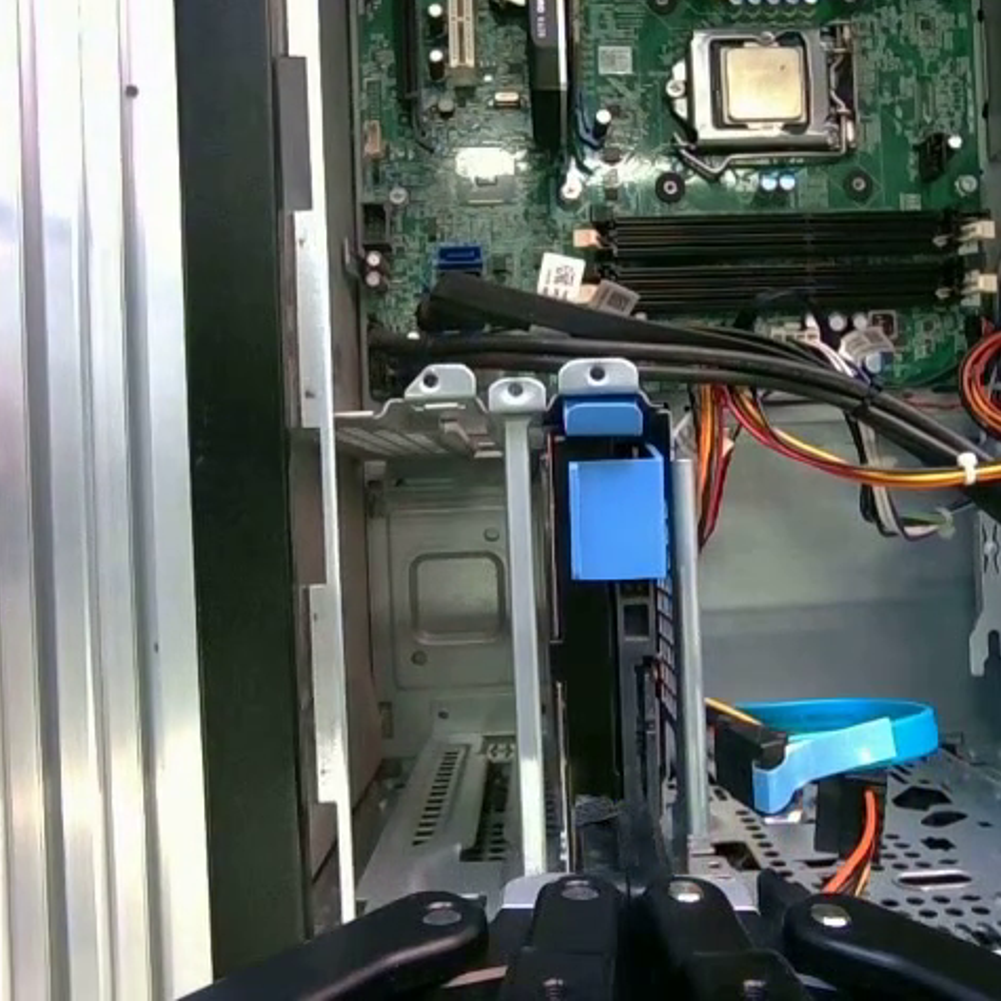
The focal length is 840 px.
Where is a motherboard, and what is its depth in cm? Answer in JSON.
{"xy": [654, 152], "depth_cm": 32.2}
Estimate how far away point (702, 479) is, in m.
0.266
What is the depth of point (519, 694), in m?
0.184
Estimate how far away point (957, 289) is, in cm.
31.4
